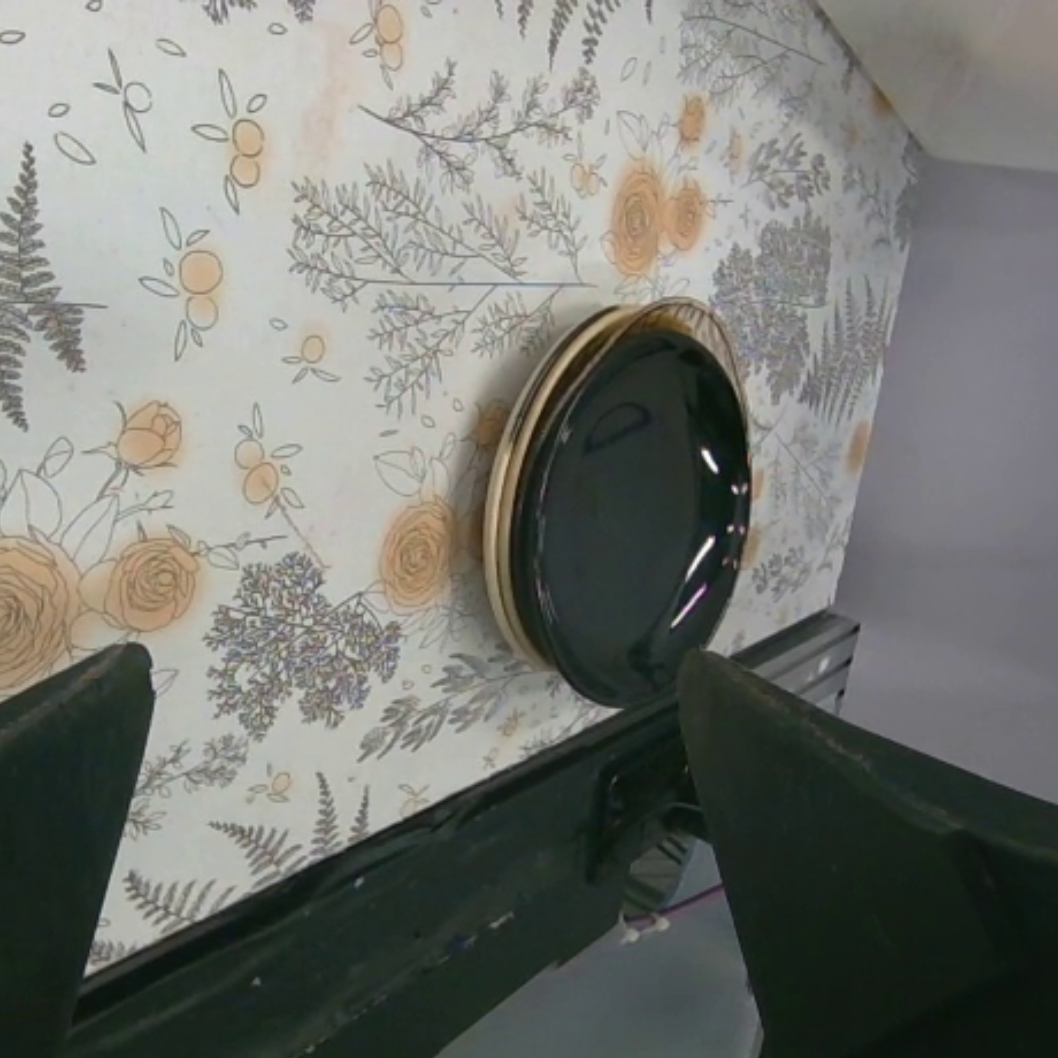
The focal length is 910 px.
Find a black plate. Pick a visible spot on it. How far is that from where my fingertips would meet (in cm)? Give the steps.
Where the fingertips would meet: at (412, 669), depth ~ 14.9 cm
Black plate: at (631, 518), depth ~ 37.5 cm
Forward = object depth - fingertip depth = 37.5 - 14.9 = 22.6 cm
Right of the fingertips ~ 8.9 cm
Down from the fingertips ~ -3.5 cm
Distance = sqrt(forward**2 + right**2 + down**2) = sqrt(22.6**2 + 8.9**2 + (-3.5)**2) = 24.5 cm
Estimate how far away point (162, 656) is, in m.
0.250
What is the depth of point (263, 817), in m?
0.295
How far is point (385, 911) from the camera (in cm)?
36.0
